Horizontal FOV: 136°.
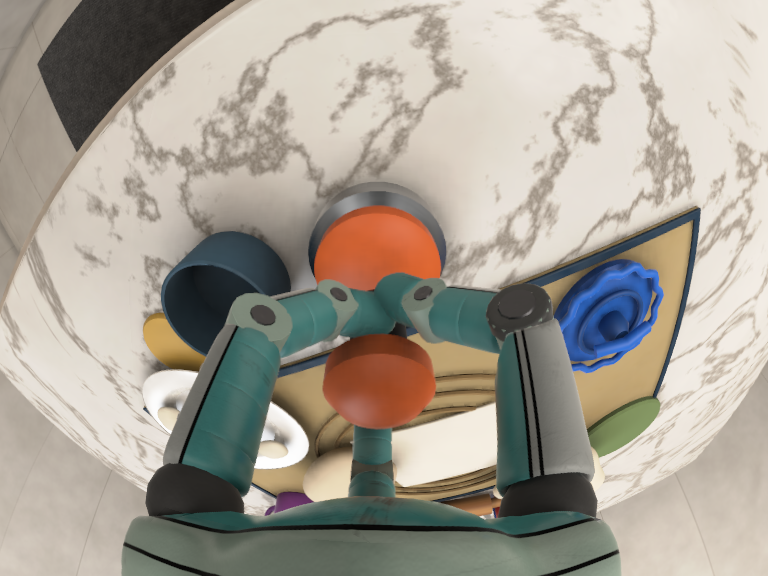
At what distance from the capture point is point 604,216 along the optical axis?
0.698 feet

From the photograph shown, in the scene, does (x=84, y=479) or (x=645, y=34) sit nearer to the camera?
(x=645, y=34)

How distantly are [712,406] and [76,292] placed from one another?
1.22 meters

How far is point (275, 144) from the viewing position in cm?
18.3

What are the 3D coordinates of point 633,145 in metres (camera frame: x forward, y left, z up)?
(0.178, -0.189, 0.108)

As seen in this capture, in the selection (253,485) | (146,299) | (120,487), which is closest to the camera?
(146,299)

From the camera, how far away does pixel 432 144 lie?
0.19m

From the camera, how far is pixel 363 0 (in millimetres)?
134

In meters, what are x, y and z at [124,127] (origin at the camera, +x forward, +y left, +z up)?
(0.162, 0.189, 0.117)

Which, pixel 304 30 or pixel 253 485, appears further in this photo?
pixel 253 485

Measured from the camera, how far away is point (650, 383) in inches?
13.72

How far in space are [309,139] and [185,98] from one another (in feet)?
0.30

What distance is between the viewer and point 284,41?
14.6 centimetres

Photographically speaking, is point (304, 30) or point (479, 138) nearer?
point (304, 30)

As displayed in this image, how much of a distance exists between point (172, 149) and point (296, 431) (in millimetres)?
303

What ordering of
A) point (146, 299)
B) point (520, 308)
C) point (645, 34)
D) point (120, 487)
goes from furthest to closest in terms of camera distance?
1. point (120, 487)
2. point (146, 299)
3. point (645, 34)
4. point (520, 308)

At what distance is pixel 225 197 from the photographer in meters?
0.20

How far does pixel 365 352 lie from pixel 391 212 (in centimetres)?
9.2

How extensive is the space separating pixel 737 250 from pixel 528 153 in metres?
0.35

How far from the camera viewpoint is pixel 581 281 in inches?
9.40

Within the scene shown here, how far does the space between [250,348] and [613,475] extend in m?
0.95

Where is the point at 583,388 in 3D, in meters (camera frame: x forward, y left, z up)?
(0.333, -0.245, -0.123)

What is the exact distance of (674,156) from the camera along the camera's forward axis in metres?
0.18
